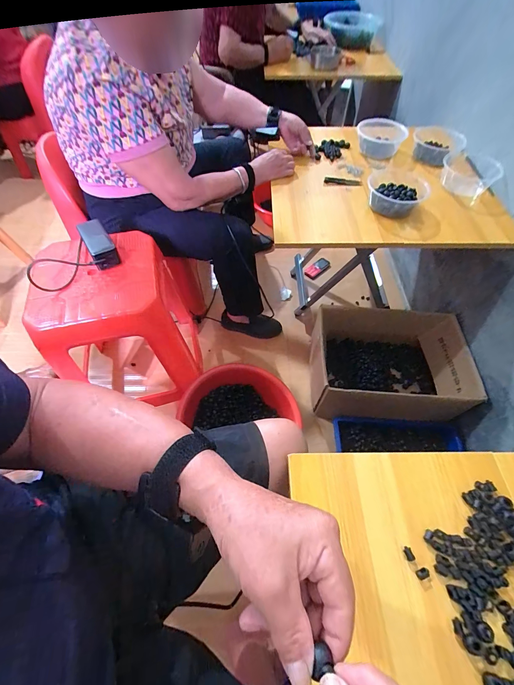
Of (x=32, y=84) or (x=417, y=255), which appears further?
(x=32, y=84)

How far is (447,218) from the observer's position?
78.3 centimetres

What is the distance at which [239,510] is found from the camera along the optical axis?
0.687 ft

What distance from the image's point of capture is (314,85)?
161.2 cm

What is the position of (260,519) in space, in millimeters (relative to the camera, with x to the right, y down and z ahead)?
(2, 120, 203)

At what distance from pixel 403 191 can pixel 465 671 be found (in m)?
0.855

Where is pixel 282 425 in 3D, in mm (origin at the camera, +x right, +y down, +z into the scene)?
(40, 133, 477)

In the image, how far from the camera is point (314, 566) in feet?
0.625

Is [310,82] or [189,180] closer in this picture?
[189,180]

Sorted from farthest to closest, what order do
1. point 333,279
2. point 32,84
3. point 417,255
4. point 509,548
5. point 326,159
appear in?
point 32,84
point 417,255
point 333,279
point 326,159
point 509,548

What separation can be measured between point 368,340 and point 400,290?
0.421 m

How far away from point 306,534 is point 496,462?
377 mm

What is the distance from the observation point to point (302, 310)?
1200 millimetres

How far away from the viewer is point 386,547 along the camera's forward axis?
368 mm

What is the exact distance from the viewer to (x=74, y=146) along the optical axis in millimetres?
756

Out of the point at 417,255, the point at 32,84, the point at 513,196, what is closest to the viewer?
the point at 513,196

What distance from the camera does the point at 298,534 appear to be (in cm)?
19.7

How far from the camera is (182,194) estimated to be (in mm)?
783

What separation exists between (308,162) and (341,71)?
1033 mm

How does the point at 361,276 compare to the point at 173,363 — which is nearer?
the point at 173,363

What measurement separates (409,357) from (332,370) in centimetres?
28.0

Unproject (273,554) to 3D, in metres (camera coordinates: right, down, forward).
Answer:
(0.011, 0.134, 0.189)

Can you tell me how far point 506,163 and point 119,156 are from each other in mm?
978
